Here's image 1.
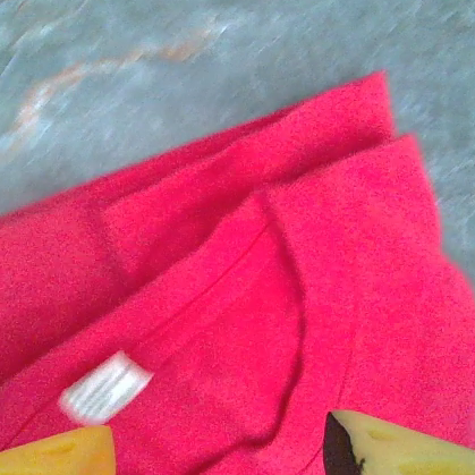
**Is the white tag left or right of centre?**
Left.

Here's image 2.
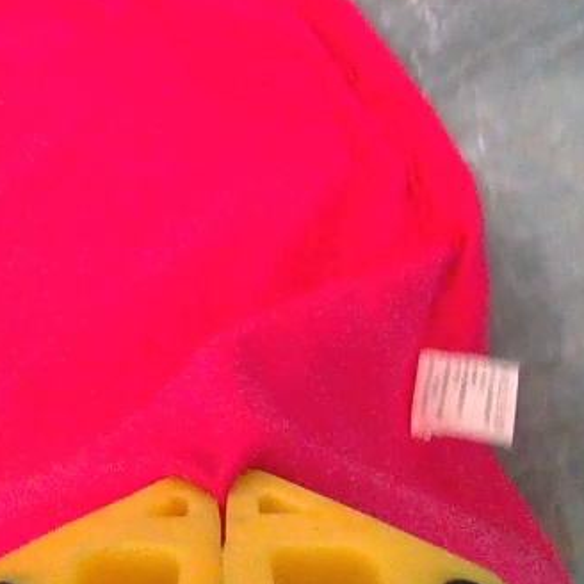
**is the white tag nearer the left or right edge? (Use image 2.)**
Right.

